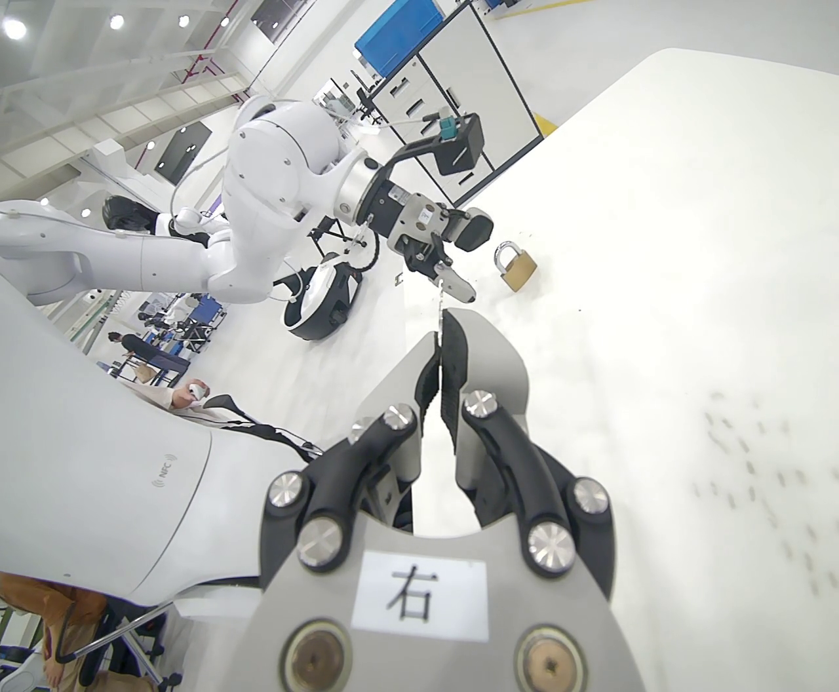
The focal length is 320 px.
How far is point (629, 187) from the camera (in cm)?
36.9
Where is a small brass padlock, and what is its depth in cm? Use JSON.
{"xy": [520, 270], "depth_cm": 39.6}
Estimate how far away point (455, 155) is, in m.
0.278
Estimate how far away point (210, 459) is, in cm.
38.7
